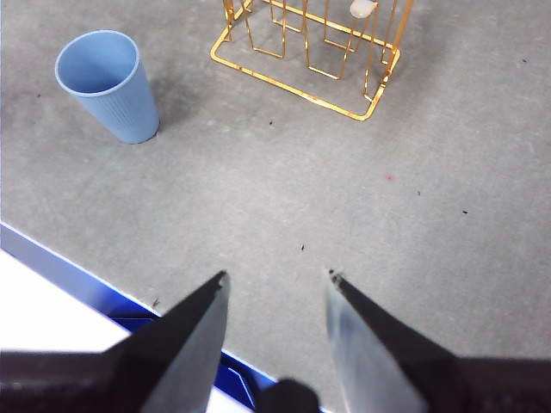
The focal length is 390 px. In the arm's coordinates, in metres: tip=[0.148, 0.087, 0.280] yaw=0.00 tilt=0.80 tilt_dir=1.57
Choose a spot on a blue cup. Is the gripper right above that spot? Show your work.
Blue cup: at (100, 69)
Going straight down, the gripper lands at: (277, 347)
Offset right in the picture ≈ -0.199 m
Offset up in the picture ≈ 0.280 m
Picture right, in the arm's axes = (cos(yaw), sin(yaw)) = (cos(0.00), sin(0.00)) = (1.000, 0.000)
Picture up, in the arm's axes = (-sin(yaw), cos(yaw)) = (0.000, 1.000)
Move = offset right × picture right + offset up × picture up = -0.199 × (1.000, 0.000) + 0.280 × (0.000, 1.000) = (-0.199, 0.280) m
New position = tip + move = (0.148, 0.087) + (-0.199, 0.280) = (-0.051, 0.367) m
Distance to move = √((-0.199)² + 0.280²) = 0.344 m
Lined up (within 0.02 m)? 0.344 ≥ 0.02, so no
